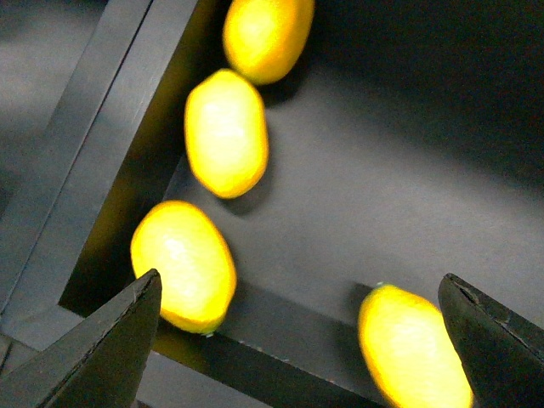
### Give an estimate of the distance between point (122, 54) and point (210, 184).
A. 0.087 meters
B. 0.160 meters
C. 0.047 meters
A

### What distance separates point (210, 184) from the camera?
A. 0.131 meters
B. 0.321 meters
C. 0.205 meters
C

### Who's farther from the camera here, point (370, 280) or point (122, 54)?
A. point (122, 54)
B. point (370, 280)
B

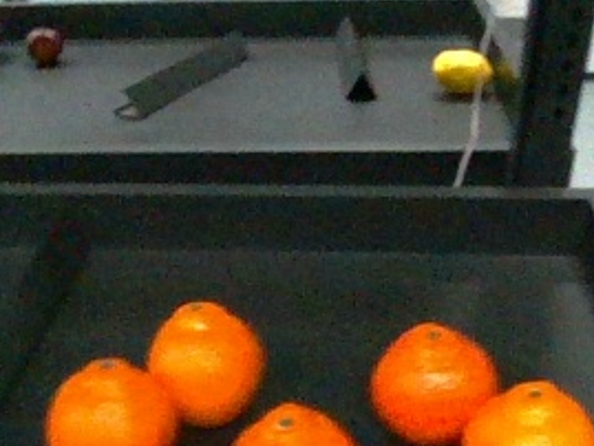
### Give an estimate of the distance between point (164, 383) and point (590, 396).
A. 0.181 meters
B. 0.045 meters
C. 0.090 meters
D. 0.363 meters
D

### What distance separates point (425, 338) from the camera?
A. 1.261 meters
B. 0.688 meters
B

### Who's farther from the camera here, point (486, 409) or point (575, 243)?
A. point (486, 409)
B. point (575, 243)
B

